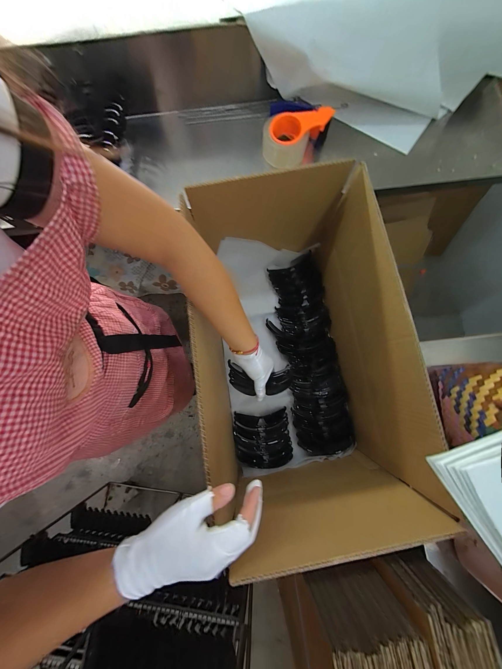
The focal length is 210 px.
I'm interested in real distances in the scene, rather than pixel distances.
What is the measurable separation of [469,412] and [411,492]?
16.8 cm

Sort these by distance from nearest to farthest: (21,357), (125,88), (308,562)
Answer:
(21,357) → (308,562) → (125,88)

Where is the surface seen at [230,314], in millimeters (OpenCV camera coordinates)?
(-32, -31, 337)

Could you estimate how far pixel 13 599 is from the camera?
0.705ft

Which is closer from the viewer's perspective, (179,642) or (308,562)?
(308,562)

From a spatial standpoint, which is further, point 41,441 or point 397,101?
point 397,101

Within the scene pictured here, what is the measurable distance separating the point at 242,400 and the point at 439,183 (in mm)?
763

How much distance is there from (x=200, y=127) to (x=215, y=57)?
0.513 feet

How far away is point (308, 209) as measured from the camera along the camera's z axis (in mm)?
521

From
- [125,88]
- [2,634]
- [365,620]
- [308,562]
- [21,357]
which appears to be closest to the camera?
[21,357]

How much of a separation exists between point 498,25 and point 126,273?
4.487 feet

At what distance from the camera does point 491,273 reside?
43.85 inches

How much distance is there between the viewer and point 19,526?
1082 millimetres

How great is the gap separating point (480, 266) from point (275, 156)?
4.319 feet

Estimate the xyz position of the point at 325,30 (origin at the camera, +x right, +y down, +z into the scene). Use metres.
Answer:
(0.167, -0.681, 0.479)

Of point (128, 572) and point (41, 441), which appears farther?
point (128, 572)

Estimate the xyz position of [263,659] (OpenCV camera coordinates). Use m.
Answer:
(0.055, 1.404, 0.923)

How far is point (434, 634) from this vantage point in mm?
269

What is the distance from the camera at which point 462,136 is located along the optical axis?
554 mm

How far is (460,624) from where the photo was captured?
0.28 metres

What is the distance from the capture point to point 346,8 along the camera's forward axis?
43.9cm

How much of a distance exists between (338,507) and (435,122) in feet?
3.09

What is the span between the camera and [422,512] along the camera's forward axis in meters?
0.32
